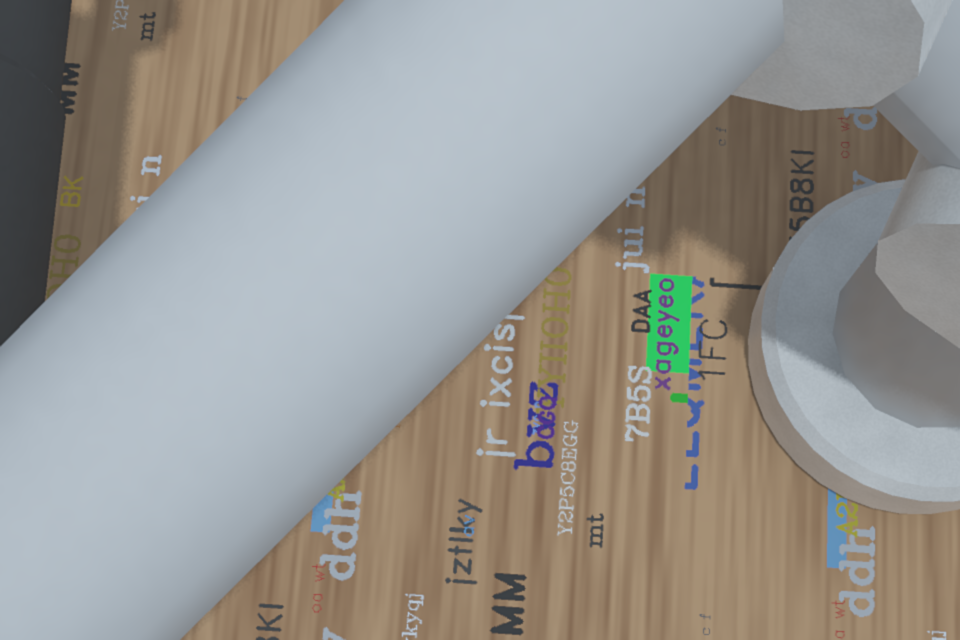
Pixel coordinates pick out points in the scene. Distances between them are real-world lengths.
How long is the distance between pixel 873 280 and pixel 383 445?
177 mm

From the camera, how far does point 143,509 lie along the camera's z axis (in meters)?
0.281

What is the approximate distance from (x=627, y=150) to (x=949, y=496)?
0.272m

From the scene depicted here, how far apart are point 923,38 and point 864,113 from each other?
1.028 feet

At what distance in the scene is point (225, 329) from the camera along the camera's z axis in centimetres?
27.8

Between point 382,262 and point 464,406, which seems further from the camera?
point 464,406

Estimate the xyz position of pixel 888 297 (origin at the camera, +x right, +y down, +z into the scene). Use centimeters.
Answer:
(11.6, -0.6, 46.0)

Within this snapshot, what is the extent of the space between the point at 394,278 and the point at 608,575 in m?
0.282

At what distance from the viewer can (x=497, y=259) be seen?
0.287m

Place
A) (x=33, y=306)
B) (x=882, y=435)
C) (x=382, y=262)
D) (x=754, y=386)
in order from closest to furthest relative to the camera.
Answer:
(x=382, y=262)
(x=33, y=306)
(x=882, y=435)
(x=754, y=386)

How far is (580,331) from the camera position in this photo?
22.12 inches

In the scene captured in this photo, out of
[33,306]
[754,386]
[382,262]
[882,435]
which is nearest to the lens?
[382,262]

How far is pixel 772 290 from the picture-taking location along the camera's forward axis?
0.531 meters

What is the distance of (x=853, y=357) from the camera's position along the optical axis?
508mm

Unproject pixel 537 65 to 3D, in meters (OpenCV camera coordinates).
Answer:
(0.010, -0.043, 0.276)

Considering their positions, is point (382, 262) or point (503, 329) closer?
point (382, 262)

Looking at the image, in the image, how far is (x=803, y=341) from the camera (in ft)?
1.721

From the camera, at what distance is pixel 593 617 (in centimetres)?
53.6

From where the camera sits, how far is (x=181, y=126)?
58.2 cm

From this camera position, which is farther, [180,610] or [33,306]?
[33,306]

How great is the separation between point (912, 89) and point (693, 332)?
9.64 inches

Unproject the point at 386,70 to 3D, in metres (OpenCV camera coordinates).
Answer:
(-0.016, -0.043, 0.278)

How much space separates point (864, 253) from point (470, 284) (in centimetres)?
27.8
